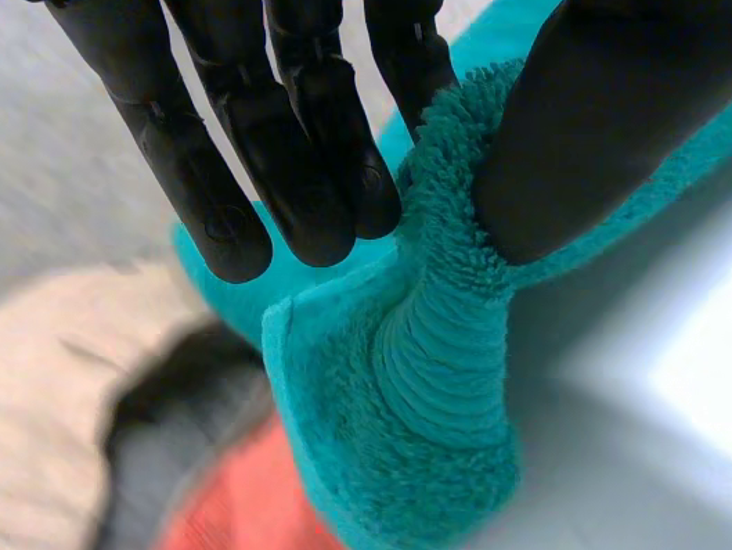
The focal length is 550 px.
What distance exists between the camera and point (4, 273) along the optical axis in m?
0.540

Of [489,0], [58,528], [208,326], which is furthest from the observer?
[489,0]

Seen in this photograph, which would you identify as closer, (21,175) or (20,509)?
(20,509)

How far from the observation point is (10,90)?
0.515m

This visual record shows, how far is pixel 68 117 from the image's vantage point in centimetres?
53.8

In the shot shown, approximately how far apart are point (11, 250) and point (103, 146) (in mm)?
134

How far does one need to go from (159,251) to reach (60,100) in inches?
6.82

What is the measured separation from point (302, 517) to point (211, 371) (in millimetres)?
102

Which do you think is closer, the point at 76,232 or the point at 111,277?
the point at 111,277

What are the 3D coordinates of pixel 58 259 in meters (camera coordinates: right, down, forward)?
(-0.311, -0.015, 0.556)

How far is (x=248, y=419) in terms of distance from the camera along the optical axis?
0.272 m

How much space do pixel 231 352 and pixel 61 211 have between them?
351mm

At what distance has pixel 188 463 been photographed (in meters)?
0.241

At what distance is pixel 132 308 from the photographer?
0.280m

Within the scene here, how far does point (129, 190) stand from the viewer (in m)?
0.571

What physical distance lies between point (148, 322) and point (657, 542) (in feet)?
0.732

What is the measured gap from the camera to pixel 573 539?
0.165 meters

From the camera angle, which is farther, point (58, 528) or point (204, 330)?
point (204, 330)

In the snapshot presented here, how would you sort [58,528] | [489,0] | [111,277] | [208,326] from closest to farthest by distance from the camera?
[58,528]
[208,326]
[111,277]
[489,0]

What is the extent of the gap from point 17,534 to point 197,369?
0.101 metres

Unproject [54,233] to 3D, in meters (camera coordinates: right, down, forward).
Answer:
(-0.312, -0.042, 0.550)

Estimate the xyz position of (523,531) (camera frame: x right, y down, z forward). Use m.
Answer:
(0.051, 0.084, 0.175)

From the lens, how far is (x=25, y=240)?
1.778 feet
